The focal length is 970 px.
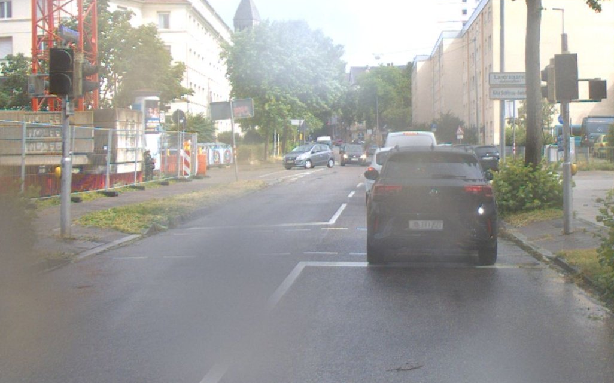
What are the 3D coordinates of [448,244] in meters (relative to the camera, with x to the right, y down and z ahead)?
(1.81, 0.65, 12.28)

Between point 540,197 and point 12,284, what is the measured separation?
11.4 m

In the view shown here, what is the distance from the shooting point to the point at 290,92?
75.4m

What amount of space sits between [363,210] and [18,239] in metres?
4.77

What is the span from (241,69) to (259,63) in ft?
4.83

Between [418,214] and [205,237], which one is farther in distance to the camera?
[205,237]

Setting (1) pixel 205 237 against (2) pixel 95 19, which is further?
(2) pixel 95 19

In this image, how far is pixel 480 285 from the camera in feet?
40.0

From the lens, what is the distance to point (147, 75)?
5107 cm

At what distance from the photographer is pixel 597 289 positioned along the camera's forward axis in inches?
378

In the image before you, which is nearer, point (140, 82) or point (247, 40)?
point (140, 82)

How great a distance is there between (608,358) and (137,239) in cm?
1094

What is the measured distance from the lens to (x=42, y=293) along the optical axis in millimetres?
11521

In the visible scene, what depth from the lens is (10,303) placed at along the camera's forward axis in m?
13.5

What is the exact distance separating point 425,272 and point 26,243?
18.3 ft

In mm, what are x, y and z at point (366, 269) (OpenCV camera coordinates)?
(766, 959, 12468)

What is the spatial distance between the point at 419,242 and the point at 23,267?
5120 millimetres

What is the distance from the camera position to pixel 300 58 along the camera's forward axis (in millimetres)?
74358

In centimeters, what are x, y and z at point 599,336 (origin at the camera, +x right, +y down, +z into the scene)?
(242, 115, 784)

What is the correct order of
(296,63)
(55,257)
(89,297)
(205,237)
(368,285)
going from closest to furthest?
(89,297), (368,285), (55,257), (205,237), (296,63)

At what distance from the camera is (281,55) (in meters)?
76.4

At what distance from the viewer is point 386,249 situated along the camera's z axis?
12.4m

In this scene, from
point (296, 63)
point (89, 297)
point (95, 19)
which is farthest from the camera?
point (296, 63)
